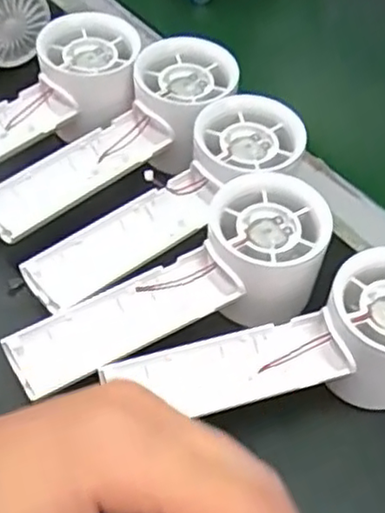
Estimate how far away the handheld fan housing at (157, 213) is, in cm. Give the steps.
Endpoints: (26, 284), (294, 112)
Actual size ≈ 16.1 cm
Size in the image = √((294 − 26)² + (284 − 112)²) = 318 px
Focal length ≈ 670 px
Depth = focal length × actual size ÷ size in the image = 670 × 16.1 ÷ 318 = 33.9 cm
